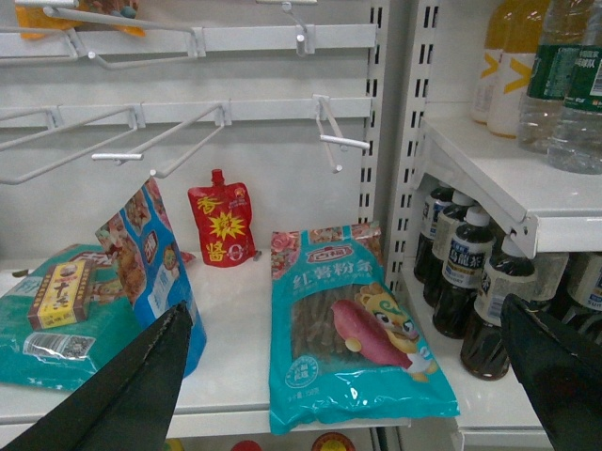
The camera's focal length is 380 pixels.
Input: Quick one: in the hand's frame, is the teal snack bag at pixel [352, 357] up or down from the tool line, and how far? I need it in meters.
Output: down by 0.274
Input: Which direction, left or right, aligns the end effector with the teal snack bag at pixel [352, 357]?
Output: right
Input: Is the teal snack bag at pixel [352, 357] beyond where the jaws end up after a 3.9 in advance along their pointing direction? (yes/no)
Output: Yes
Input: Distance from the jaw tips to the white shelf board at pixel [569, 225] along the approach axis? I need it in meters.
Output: 0.192
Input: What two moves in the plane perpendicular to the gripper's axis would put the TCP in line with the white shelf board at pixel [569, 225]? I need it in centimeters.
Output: right by 20.7, down by 8.0
